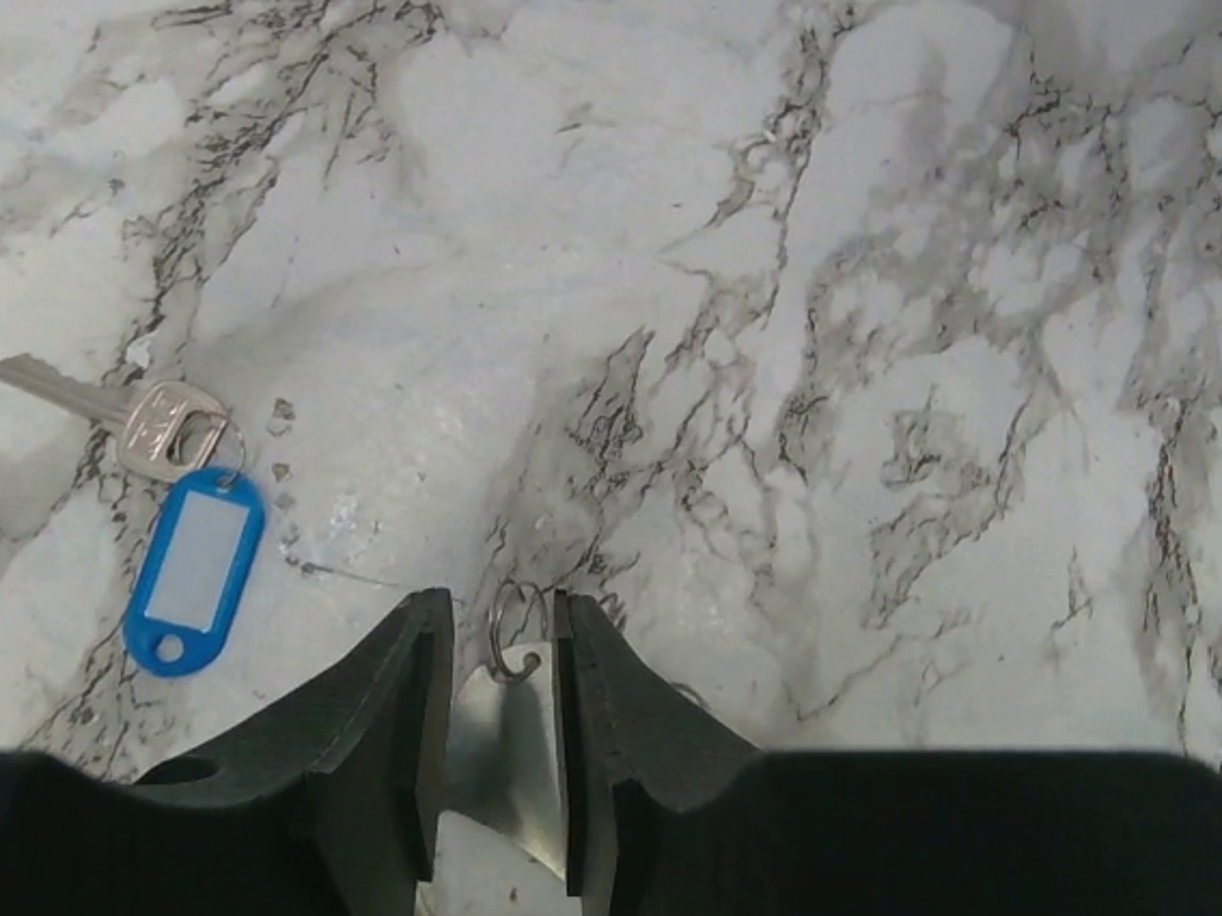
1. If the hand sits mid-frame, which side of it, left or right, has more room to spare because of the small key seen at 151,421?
right
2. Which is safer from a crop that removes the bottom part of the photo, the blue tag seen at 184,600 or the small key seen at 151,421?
the small key
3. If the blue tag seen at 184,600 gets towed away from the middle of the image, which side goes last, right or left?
right
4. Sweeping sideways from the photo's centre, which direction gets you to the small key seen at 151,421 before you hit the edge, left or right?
left
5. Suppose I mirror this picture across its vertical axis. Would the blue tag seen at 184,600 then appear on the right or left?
right
